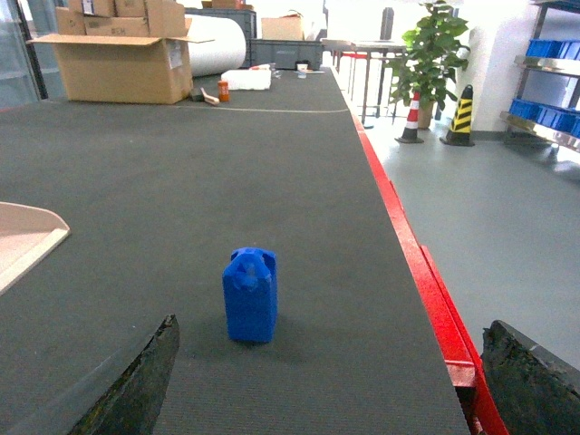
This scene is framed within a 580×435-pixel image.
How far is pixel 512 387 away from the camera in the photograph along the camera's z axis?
0.085 m

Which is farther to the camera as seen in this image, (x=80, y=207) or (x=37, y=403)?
(x=80, y=207)

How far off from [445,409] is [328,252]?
26.4cm

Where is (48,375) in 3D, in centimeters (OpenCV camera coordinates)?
(-22.8, 13.9, 33.0)

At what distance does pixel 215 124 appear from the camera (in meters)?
1.199

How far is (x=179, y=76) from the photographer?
1.533 m

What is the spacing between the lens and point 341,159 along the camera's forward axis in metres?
0.918

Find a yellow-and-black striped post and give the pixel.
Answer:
[460,114]

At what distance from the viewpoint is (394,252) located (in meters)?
0.530

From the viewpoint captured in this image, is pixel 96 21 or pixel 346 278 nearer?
pixel 346 278

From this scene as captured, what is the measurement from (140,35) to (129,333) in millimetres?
1369

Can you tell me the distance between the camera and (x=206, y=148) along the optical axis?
0.978 meters

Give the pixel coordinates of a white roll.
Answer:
(213, 45)

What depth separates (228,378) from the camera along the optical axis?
32.9cm

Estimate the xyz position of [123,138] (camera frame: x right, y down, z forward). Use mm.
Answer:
(-501, -251, 1045)

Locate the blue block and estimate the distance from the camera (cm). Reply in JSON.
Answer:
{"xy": [250, 295], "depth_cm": 33.7}

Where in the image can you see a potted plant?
[434,45]

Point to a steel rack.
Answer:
(547, 65)

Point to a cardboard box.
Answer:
[113, 63]

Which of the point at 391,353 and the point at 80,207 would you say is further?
the point at 80,207

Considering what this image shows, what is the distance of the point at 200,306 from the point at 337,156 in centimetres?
62.9

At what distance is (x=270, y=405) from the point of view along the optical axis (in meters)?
0.306

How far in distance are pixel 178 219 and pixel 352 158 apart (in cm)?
49.5
